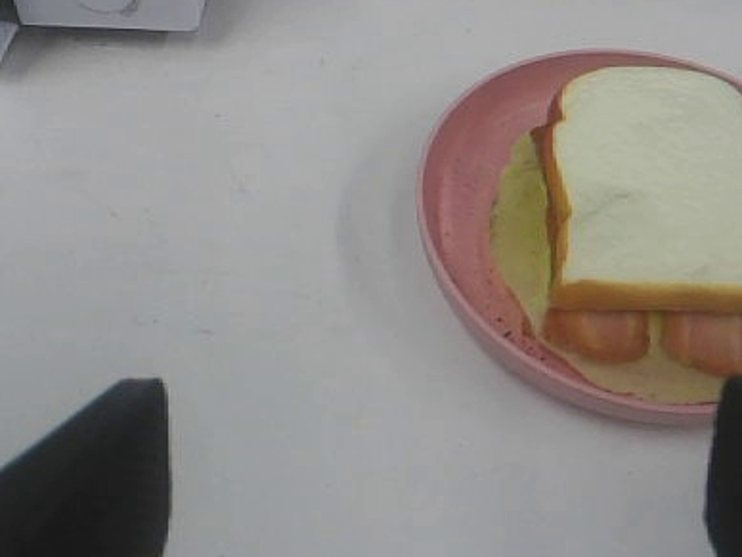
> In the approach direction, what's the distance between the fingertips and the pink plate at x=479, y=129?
353 millimetres
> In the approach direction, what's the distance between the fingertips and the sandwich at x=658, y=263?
245 millimetres
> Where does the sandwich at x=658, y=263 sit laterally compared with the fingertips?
92 millimetres to the right
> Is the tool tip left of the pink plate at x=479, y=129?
yes
